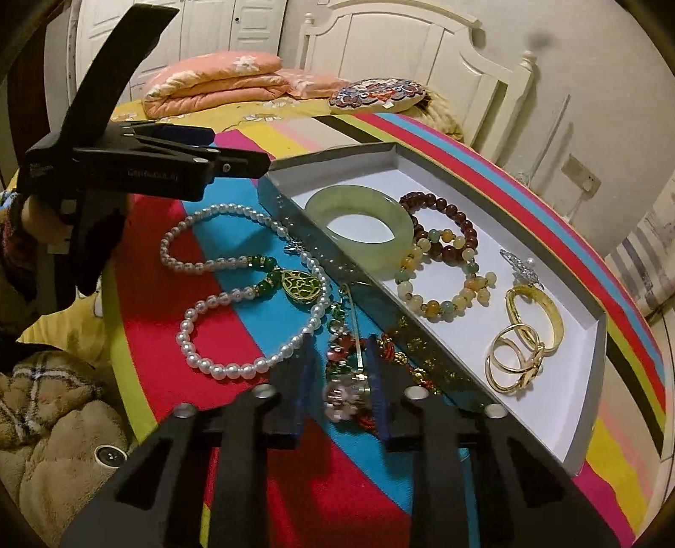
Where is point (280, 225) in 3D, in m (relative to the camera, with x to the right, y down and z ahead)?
(-0.041, -0.035, 0.182)

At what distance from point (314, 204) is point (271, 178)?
0.036 meters

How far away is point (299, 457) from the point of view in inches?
3.67

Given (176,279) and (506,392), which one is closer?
(506,392)

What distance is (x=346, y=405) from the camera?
0.341 feet

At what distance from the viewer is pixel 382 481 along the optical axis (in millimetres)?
90

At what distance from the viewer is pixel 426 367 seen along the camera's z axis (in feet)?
0.396

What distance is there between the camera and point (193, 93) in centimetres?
82.2

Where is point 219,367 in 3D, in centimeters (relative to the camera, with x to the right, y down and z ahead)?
(-5.5, 4.4, 10.9)

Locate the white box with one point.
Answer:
(592, 338)

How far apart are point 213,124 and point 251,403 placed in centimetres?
97.3

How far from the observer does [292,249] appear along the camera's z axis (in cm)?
17.0

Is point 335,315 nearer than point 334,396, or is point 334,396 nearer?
point 334,396

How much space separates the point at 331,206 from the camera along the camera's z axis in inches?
7.78

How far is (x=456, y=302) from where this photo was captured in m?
0.154

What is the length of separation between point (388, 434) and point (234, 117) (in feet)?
3.446

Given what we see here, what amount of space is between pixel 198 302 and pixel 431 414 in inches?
5.06

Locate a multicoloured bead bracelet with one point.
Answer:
[343, 380]

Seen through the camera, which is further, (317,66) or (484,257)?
(317,66)
